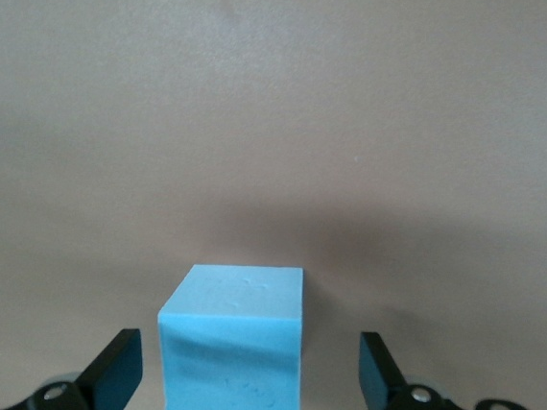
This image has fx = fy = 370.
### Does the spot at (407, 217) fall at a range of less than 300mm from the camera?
yes

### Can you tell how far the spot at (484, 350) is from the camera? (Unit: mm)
208mm

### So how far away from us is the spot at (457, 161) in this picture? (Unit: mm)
190mm

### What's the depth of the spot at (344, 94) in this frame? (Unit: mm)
188mm

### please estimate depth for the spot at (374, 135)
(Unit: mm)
190mm

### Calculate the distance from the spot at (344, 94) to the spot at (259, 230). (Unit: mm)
84mm

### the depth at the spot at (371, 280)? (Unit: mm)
204mm

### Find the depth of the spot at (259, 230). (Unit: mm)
203mm

